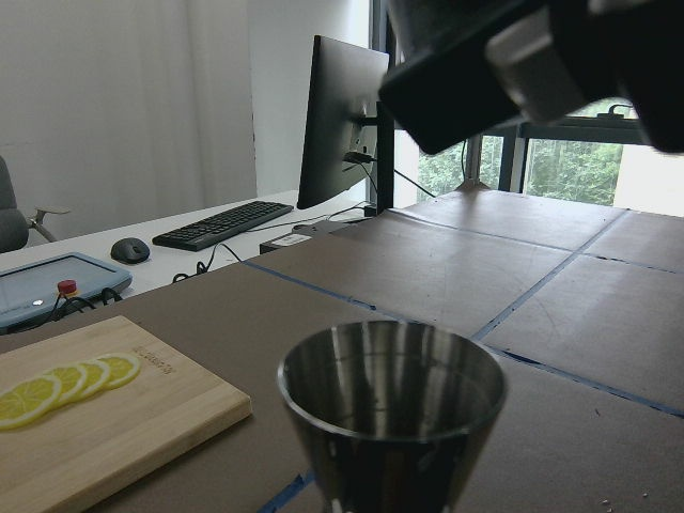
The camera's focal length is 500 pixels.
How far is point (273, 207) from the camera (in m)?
1.493
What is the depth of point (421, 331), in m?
0.195
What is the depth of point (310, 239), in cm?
90.3
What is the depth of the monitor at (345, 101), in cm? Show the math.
Physical span ~ 31.2 cm
Edge pixels: (336, 195), (351, 45)
Span in pixels = sqrt((351 - 336)**2 + (195 - 45)**2) = 151 px
Distance = focal length * physical span / span in pixels = 500 * 31.2 / 151 = 103.3 cm
